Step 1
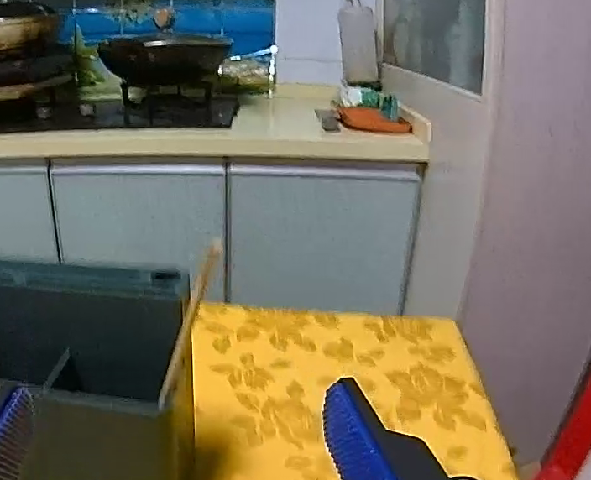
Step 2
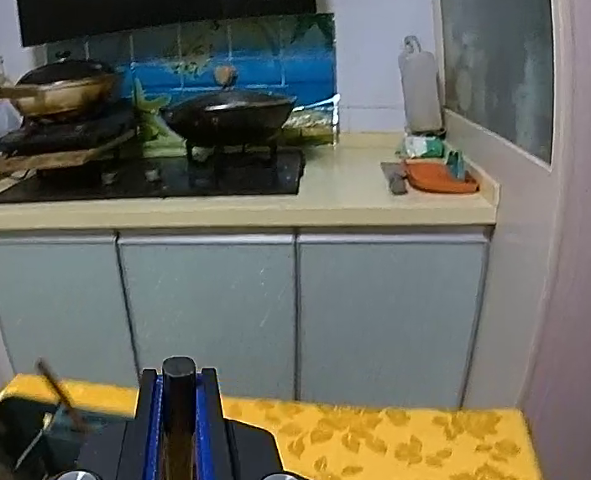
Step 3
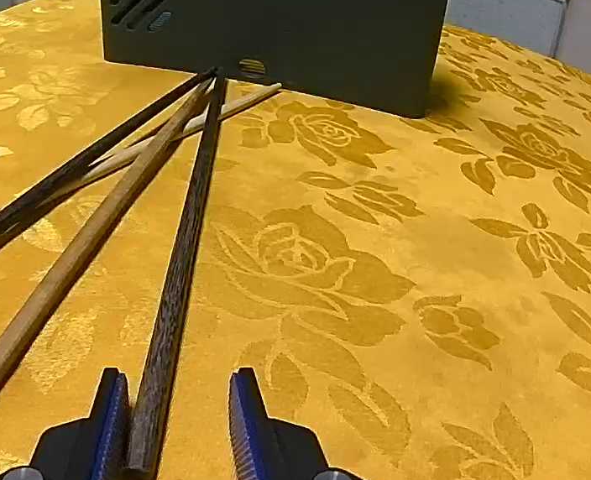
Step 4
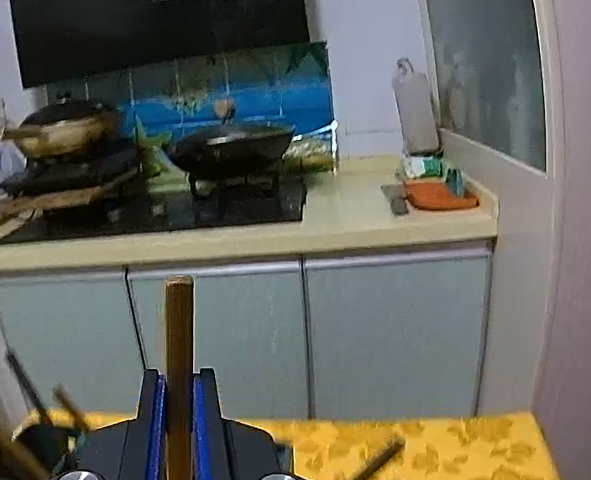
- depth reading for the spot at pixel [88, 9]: 4.2 ft
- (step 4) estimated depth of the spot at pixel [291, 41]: 4.2 ft
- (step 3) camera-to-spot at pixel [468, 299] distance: 0.6 ft
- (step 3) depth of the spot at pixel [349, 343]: 0.5 ft
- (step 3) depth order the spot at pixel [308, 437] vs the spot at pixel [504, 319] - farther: The spot at pixel [504, 319]
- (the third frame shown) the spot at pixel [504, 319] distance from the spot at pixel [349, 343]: 0.2 ft
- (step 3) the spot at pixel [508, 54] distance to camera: 1.6 ft
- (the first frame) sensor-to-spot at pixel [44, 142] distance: 3.1 ft
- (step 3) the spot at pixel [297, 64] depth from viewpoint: 1.0 ft
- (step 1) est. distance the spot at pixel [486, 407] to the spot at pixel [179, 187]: 2.4 ft
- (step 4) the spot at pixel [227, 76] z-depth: 4.7 ft
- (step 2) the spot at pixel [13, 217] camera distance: 3.3 ft
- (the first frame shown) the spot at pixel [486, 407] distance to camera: 1.5 ft
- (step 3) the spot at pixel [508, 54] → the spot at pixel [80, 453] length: 1.7 ft
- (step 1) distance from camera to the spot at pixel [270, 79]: 4.8 ft
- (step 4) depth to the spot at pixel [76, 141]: 3.8 ft
